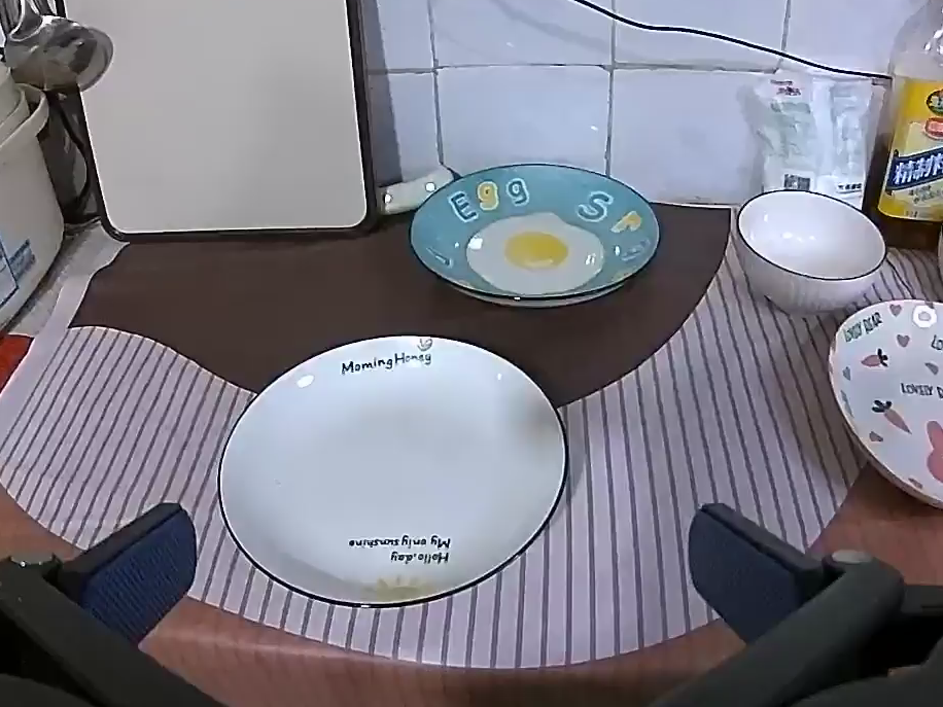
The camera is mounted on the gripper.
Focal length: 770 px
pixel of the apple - Not in frame.
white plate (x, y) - (393, 466)
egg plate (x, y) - (535, 233)
